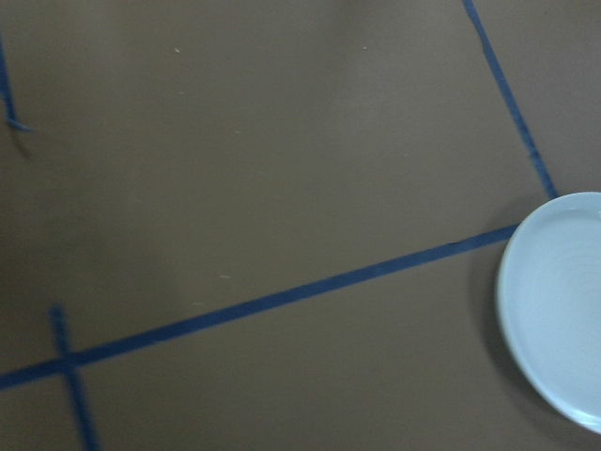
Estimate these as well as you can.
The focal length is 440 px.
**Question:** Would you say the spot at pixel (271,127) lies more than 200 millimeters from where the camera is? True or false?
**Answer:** True.

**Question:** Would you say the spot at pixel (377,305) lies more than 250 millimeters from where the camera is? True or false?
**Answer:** True.

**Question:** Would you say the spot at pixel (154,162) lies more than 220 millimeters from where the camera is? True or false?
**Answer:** True.

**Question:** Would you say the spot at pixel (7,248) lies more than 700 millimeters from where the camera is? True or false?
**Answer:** False.

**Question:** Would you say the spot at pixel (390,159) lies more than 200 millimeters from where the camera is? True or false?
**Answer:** True.

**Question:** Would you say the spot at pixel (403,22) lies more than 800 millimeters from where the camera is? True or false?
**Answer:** False.

